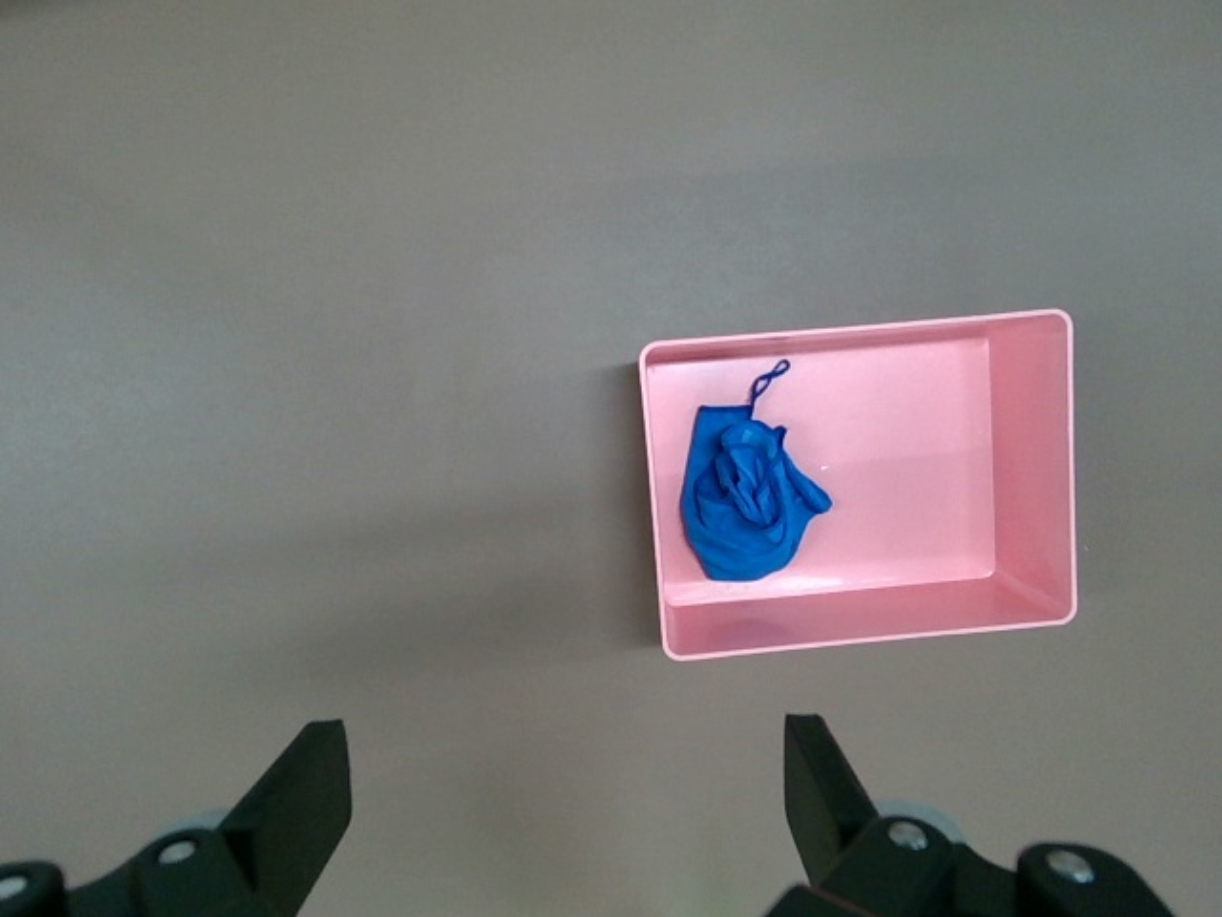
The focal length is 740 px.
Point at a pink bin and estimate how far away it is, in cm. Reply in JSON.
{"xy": [917, 478], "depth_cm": 65.0}
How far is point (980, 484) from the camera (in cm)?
65.1
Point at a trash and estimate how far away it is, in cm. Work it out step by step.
Location: (743, 501)
Endpoints: (723, 408), (776, 571)
Size in the image = √((776 − 723)² + (571 − 408)²) = 171 px
Real size ≈ 14.5 cm
Distance = focal length × real size ÷ size in the image = 740 × 14.5 ÷ 171 = 62.7 cm
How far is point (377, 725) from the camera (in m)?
0.669
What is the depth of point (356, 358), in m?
0.630
